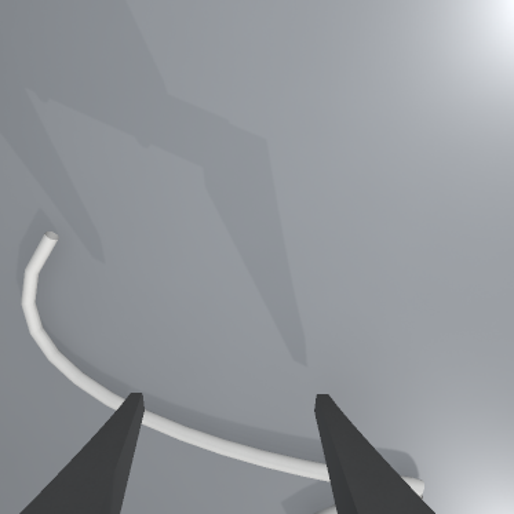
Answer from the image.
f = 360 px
**Alignment to the point at (156, 433), two components please: lateral and vertical. Report lengths in centimeters. Tell me briefly.**
3.6 cm to the left and 4.3 cm down, then it's aligned.

**Is moving up or moving down in the wrist cam view what aims the gripper at the point at (477, 167)? Tell me briefly.**
Up, in its own frame.

**Camera distance of the point at (156, 433)? Report lengths in centimeters. Tell me briefly.**
It's roughly 17.5 cm from the lens.

**how much left or right till im lined up with the point at (477, 167)
Report lengths in centimeters. Tell me briefly.**
My estimate is 8.0 cm to the right.

**How much more must the gripper move forward for its fingers to be level with the point at (477, 167)? Report lengths in centimeters. Tell me briefly.**
Estimated 1.3 cm.

